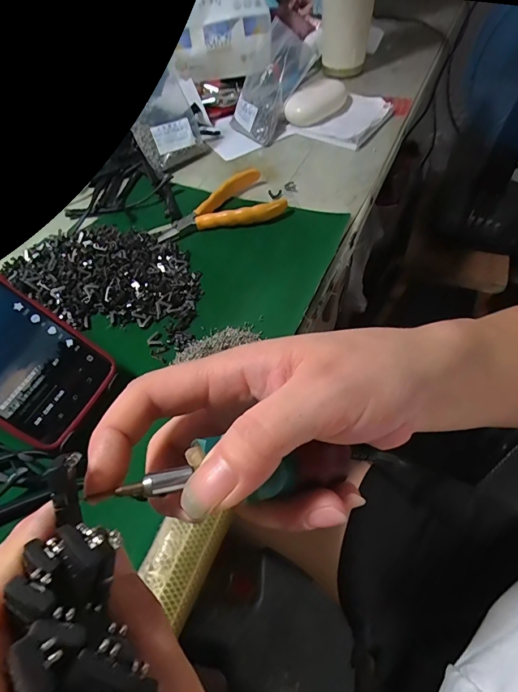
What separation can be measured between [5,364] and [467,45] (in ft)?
2.600

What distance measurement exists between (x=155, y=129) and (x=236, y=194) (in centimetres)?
13.1

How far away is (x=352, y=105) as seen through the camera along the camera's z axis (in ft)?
1.760

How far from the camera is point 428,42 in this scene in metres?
0.616

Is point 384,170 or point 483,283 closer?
point 384,170

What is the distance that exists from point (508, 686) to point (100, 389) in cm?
29.1

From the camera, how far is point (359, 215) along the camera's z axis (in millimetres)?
422

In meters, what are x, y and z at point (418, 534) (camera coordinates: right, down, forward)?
(0.150, 0.178, 0.370)

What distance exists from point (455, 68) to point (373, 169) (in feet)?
1.321

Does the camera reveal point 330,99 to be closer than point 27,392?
No

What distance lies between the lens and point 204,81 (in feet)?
1.975

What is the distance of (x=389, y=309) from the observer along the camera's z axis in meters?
0.987

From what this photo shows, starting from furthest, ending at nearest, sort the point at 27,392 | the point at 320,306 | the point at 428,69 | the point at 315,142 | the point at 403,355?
the point at 428,69
the point at 315,142
the point at 320,306
the point at 27,392
the point at 403,355

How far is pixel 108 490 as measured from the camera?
0.451 feet

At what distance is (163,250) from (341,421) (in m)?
0.314

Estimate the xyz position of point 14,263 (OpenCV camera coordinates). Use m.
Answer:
(-0.246, -0.083, 0.396)

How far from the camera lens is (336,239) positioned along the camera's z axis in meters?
0.388

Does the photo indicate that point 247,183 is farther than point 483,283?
No

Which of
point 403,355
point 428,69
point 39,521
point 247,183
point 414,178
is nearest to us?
point 39,521

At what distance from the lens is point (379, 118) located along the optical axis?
519 mm

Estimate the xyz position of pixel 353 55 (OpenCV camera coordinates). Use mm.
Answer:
(141, -435, 589)

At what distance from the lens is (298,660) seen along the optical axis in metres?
0.850

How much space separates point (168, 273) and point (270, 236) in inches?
4.43
